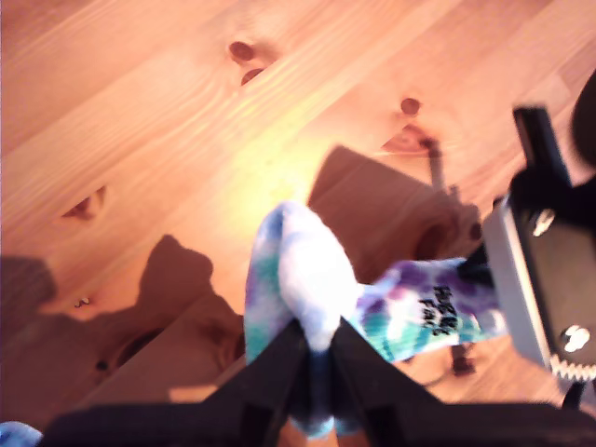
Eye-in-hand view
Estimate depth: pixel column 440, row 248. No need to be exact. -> Pixel column 440, row 248 sits about 32 cm away.
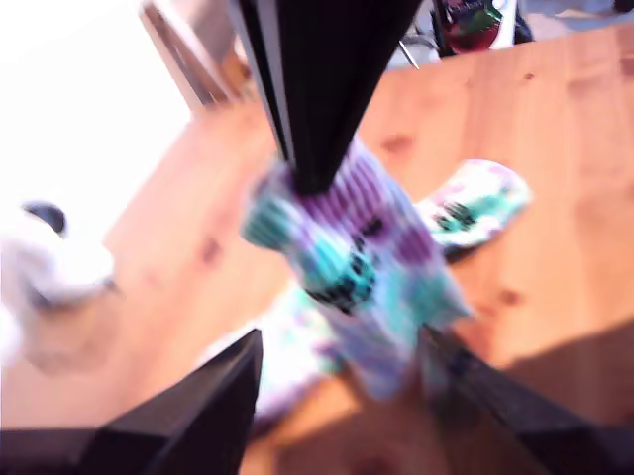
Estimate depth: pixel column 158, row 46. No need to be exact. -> Pixel column 158, row 46 sits about 72 cm away.
